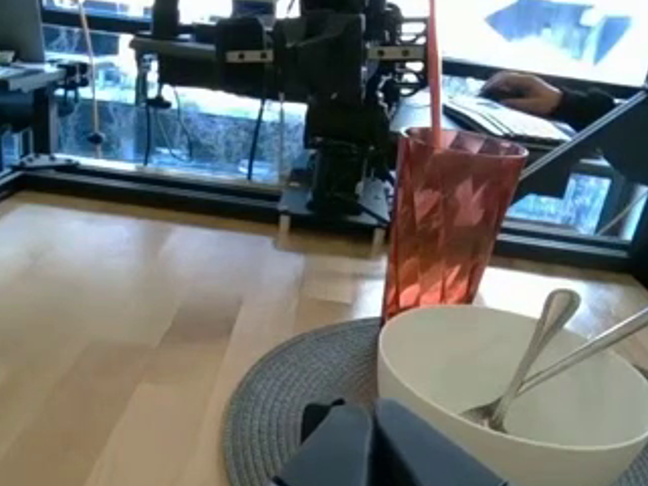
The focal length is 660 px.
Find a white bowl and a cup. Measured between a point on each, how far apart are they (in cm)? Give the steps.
White bowl: pixel (582, 420), depth ≈ 39.5 cm
Cup: pixel (457, 176), depth ≈ 45.9 cm
Gap across the image ≈ 17.2 cm
Depth gap = 45.9 - 39.5 = 6.4 cm
Total distance = √(gap across the image² + depth gap²) = √(17.2² + 6.4²) = 18.4 cm
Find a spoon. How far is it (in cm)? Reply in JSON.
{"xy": [556, 319], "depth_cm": 40.0}
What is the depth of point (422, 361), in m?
0.431
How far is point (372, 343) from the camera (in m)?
0.509
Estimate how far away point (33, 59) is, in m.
1.956
